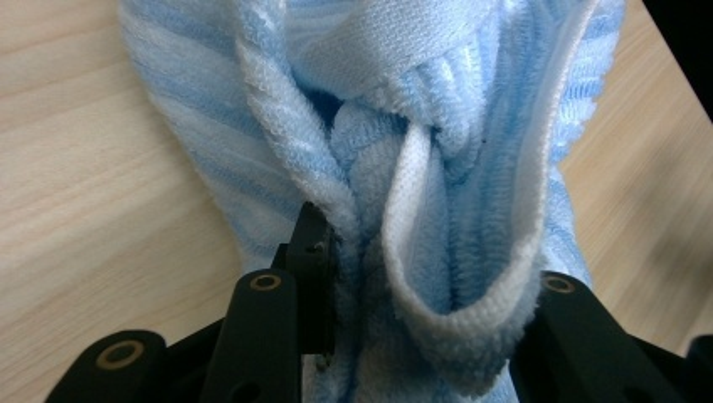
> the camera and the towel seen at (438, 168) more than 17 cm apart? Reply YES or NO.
NO
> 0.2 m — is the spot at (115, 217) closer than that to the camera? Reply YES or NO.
YES
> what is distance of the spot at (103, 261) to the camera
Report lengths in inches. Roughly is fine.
Looks like 5 in.
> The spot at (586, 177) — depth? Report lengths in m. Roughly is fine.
Its depth is about 0.23 m.
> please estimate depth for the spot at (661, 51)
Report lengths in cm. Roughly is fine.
Depth: 29 cm.
